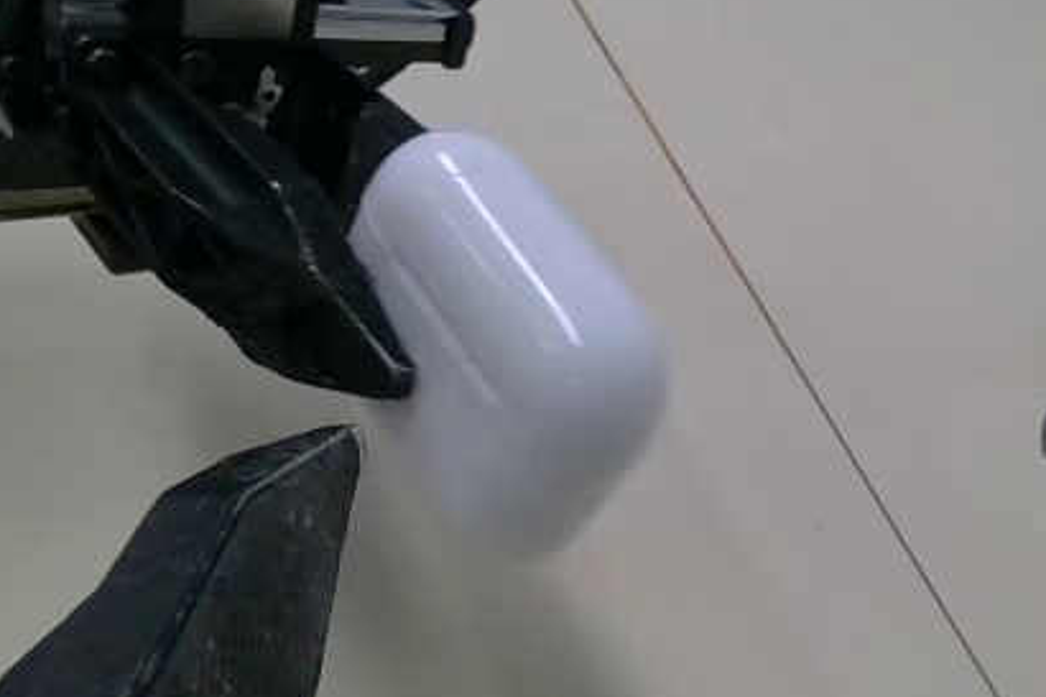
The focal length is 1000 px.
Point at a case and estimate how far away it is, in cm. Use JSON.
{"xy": [503, 338], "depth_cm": 11.2}
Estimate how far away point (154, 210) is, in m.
0.144
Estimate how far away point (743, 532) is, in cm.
30.0
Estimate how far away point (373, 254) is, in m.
0.125
